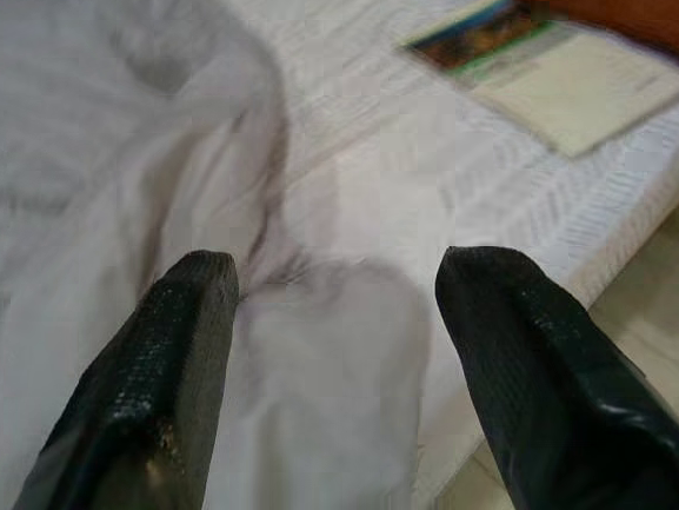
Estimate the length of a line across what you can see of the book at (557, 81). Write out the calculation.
Actual size ~ 27.0 cm
Edge pixels: (434, 26), (642, 119)
Size in the image = sqrt((642 - 434)**2 + (119 - 26)**2) = 228 px
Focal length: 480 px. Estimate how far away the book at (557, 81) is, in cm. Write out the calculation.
Distance = focal length * actual size / size in the image = 480 * 27.0 / 228 = 56.8 cm
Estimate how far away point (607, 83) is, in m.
0.53
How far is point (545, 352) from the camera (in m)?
0.06
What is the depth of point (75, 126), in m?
0.51
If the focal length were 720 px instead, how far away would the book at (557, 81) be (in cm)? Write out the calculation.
Distance = focal length * actual size / size in the image = 720 * 27.0 / 228 = 85.3 cm
